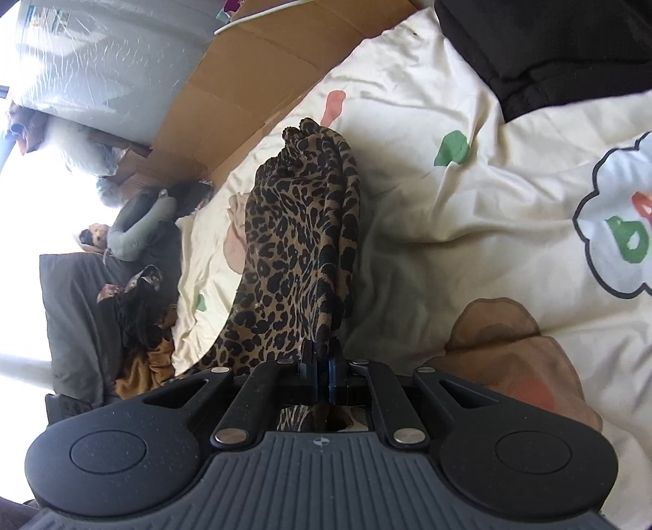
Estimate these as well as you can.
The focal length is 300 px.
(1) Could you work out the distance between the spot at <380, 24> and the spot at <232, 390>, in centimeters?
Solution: 53.0 centimeters.
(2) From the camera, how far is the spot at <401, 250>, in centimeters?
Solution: 28.2 centimeters.
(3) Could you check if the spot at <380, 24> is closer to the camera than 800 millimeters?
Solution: Yes.
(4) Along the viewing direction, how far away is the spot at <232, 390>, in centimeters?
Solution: 8.3 centimeters.
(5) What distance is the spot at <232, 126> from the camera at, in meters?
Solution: 0.654 meters.
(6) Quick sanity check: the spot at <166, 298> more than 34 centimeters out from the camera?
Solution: Yes.
